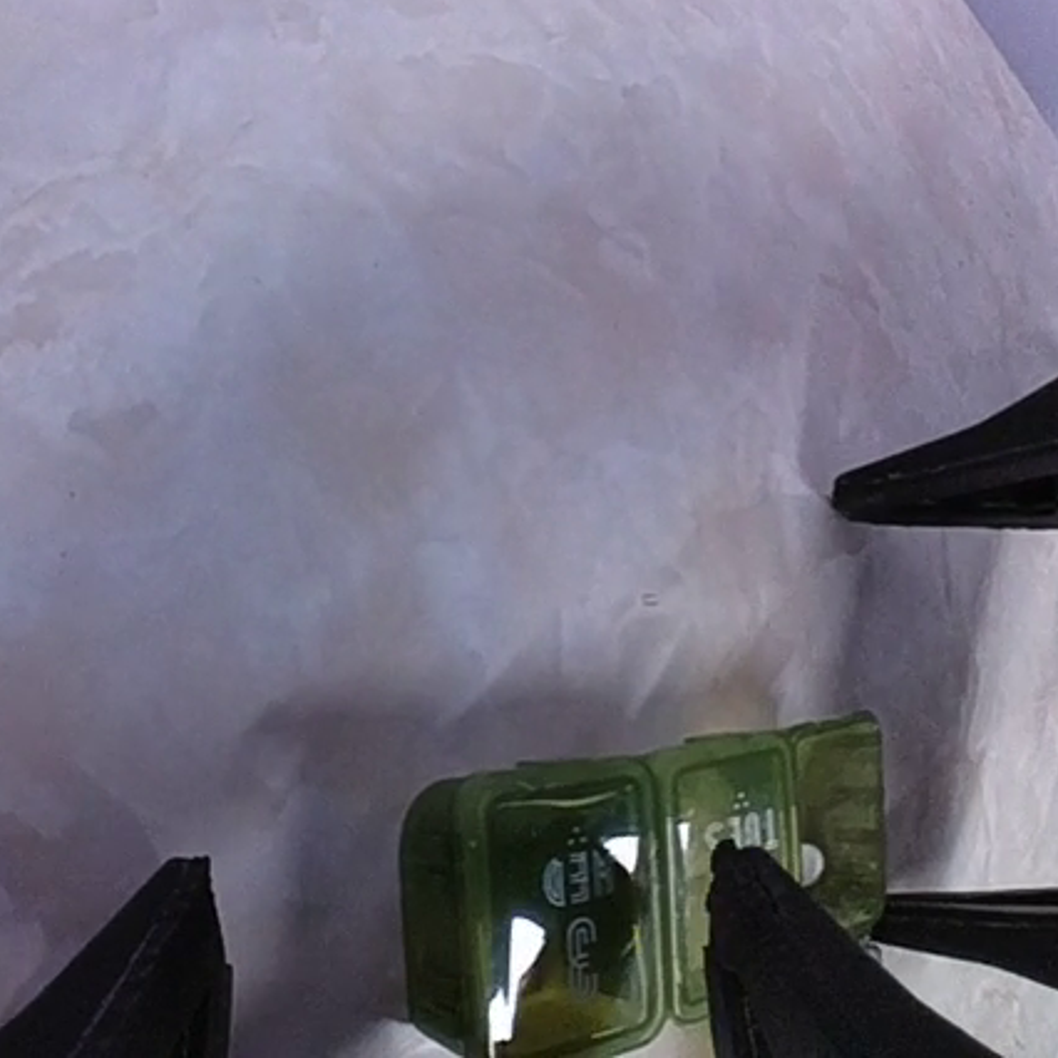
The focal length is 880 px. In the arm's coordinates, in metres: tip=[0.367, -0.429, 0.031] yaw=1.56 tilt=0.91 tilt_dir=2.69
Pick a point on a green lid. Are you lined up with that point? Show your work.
Green lid: at (726, 783)
Going straight down, the gripper lands at: (465, 897)
Gap right in the picture ≈ 0.041 m
Gap up in the picture ≈ 0.011 m
Picture right, in the arm's axes = (cos(yaw), sin(yaw)) = (cos(1.56), sin(1.56)) = (0.011, 1.000)
Picture up, in the arm's axes = (-sin(yaw), cos(yaw)) = (-1.000, 0.011)
Move = gap right × picture right + gap up × picture up = 0.041 × (0.011, 1.000) + 0.011 × (-1.000, 0.011) = (-0.011, 0.041) m
Target = tip + move = (0.367, -0.429) + (-0.011, 0.041) = (0.356, -0.388) m
Distance to move = √((-0.011)² + 0.041²) = 0.042 m
Lined up (within 0.02 m)? 0.042 ≥ 0.02, so no
